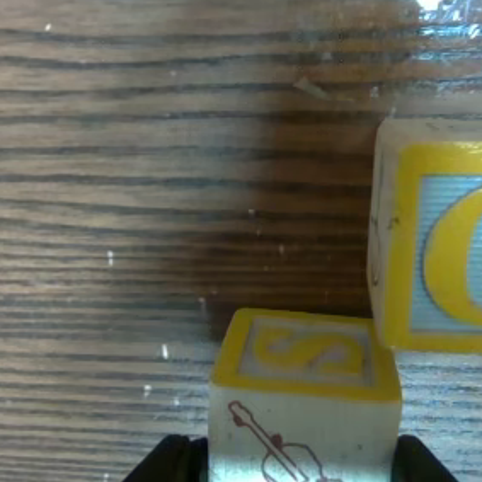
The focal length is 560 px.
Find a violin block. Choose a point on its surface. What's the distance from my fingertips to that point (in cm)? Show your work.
Where the fingertips would meet: at (273, 468), depth ≈ 9.5 cm
Violin block: at (304, 413), depth ≈ 8.5 cm
Forward = object depth - fingertip depth = 8.5 - 9.5 = -1.0 cm
Right of the fingertips ≈ 0.5 cm
Down from the fingertips ≈ -1.2 cm
Straight-line distance = √(forward² + right² + down²) = √((-1.0)² + 0.5² + (-1.2)²) = 1.6 cm
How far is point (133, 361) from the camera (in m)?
0.12
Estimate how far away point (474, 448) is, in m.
0.12
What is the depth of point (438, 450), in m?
0.12
